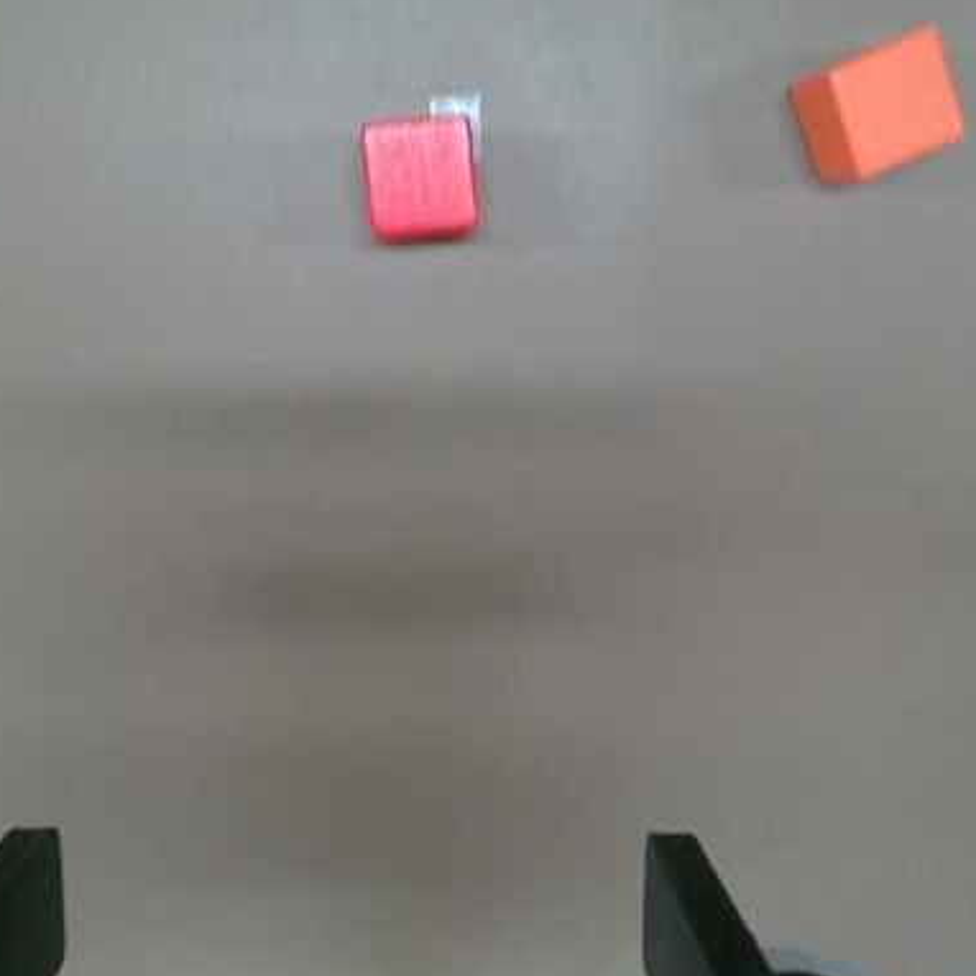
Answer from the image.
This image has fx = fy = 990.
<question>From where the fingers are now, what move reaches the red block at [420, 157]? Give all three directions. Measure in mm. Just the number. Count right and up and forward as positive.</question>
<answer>(10, 182, 294)</answer>
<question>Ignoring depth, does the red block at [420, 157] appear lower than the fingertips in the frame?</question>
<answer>no</answer>
